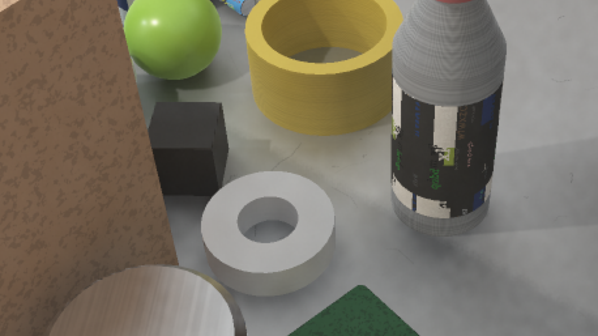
the point at column 475, row 26 depth (from camera) ... 408 millimetres.
the block at column 189, row 147 range from camera ... 498 millimetres.
lens-to-point at column 431, row 115 distance ... 433 millimetres.
the point at column 86, row 254 range from camera ... 366 millimetres.
the point at column 434, row 173 distance from viewpoint ... 459 millimetres.
depth at the point at column 380, row 168 ... 531 millimetres.
